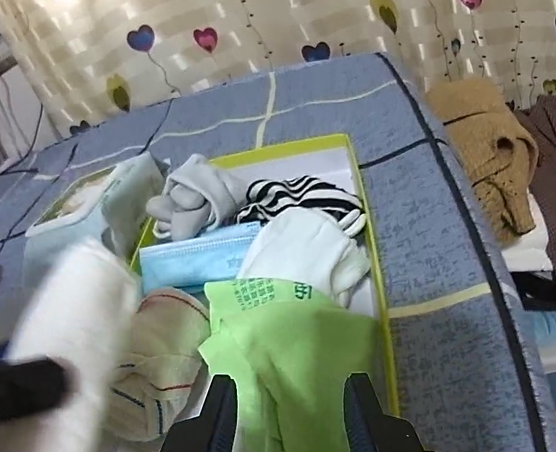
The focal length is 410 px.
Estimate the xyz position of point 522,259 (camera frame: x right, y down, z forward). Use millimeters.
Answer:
(350, 37, 502)

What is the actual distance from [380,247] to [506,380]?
0.398 ft

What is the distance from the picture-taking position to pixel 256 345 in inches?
6.10

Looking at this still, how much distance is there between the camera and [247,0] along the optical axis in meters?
0.619

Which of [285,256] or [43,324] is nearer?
[43,324]

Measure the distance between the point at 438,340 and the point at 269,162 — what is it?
0.207 meters

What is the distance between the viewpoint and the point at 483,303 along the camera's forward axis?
0.191 meters

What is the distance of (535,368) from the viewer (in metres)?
0.157

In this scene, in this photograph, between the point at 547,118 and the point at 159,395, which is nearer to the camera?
the point at 159,395

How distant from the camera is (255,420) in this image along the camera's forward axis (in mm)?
146

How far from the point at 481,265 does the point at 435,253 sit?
0.031 meters

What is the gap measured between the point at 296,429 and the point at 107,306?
8.6 centimetres

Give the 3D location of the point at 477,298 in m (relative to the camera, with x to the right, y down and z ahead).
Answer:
(0.107, 0.036, 0.195)

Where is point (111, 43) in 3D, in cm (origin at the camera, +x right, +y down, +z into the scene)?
(-28.4, -32.4, 60.6)

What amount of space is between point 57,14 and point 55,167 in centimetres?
29.5

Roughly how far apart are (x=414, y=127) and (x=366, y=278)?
0.618ft

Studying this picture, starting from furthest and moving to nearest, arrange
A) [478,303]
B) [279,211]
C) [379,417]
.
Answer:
[279,211]
[478,303]
[379,417]

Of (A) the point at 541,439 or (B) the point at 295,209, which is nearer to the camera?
(A) the point at 541,439

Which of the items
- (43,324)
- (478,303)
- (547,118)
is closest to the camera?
(43,324)

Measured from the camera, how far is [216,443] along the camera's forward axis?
0.278 feet

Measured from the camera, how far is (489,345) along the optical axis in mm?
173

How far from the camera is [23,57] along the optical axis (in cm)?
58.4

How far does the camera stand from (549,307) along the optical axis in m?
0.495
